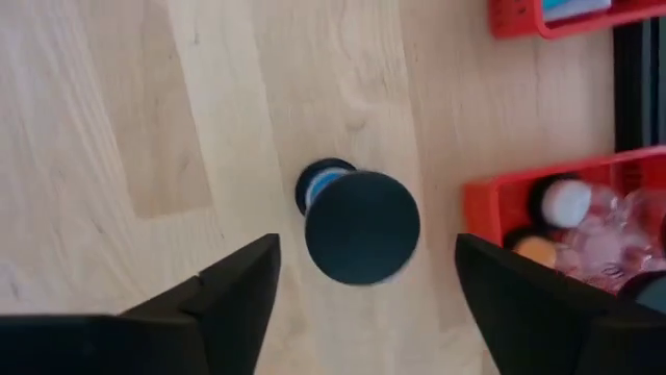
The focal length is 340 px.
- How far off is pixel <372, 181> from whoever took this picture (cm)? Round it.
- ~12cm
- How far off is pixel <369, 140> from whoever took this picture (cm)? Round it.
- ~23cm
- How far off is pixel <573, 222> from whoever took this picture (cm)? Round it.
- ~23cm
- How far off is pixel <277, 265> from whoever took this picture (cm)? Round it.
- ~10cm
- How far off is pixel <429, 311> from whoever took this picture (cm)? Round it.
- ~25cm
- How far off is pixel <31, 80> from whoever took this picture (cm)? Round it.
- ~20cm
